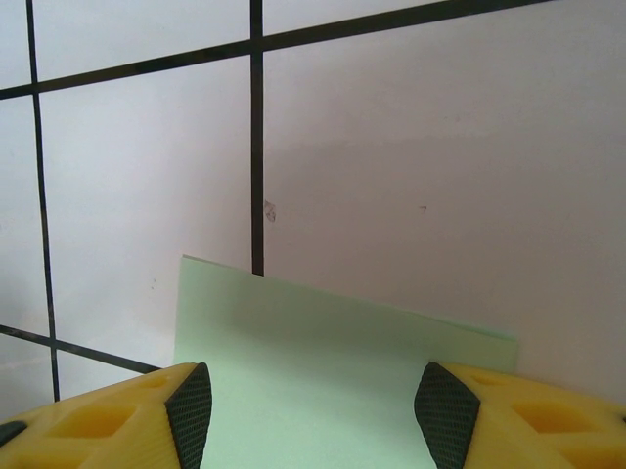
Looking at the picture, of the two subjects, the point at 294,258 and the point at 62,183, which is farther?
the point at 62,183

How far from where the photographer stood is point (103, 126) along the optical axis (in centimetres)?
13.1

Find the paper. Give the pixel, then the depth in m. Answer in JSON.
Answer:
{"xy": [323, 371], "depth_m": 0.103}

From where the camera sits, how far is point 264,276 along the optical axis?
0.109 meters

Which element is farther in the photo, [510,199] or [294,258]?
[294,258]

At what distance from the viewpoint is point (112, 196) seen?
13.2 cm

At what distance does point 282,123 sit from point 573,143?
6.6 centimetres

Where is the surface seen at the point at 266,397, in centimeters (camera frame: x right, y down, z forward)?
(-1.3, 4.6, 11.2)

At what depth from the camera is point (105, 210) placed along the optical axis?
134 millimetres

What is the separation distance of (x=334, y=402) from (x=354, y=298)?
3.0 centimetres

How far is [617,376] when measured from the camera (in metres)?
0.075

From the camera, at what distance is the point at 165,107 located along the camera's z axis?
4.64 inches

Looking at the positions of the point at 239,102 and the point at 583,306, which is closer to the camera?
the point at 583,306

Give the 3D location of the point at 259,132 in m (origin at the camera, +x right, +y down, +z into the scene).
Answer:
(-0.014, -0.029, 0.105)

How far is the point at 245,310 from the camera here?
0.113 m

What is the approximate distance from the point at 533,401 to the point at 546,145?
0.049 meters

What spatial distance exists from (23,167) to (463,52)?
0.164m

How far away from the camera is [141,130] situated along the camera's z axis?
0.404ft
